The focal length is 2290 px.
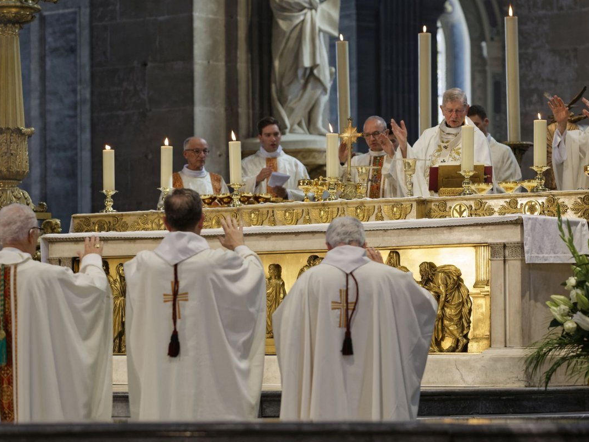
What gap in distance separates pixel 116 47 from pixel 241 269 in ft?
44.3

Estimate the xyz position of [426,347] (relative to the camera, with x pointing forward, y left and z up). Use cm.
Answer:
(1078, -62, -59)

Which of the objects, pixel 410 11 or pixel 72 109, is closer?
pixel 72 109

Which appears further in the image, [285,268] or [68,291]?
[285,268]

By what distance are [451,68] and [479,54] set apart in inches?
46.5

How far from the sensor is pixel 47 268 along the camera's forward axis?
1075cm

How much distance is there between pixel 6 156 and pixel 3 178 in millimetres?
185

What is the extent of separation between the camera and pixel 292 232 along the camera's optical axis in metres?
14.0

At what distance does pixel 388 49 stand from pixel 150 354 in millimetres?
28115

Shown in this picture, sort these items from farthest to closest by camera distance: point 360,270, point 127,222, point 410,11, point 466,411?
1. point 410,11
2. point 127,222
3. point 466,411
4. point 360,270

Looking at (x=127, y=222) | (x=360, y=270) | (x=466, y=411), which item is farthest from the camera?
(x=127, y=222)

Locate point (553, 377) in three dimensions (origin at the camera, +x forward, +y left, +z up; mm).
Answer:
(12637, -1435, -866)

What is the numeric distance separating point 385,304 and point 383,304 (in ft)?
0.04

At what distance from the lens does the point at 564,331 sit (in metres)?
10.4

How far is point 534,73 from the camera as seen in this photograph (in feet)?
76.5

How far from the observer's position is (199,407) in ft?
34.7

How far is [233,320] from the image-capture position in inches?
423

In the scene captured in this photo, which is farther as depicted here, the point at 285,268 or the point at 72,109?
the point at 72,109

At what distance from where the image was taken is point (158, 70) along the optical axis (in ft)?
76.7

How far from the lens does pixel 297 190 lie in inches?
701

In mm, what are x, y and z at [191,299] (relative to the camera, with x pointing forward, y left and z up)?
(10580, 478, -364)

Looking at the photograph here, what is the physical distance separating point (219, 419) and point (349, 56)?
2834cm

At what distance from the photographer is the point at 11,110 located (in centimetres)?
1843
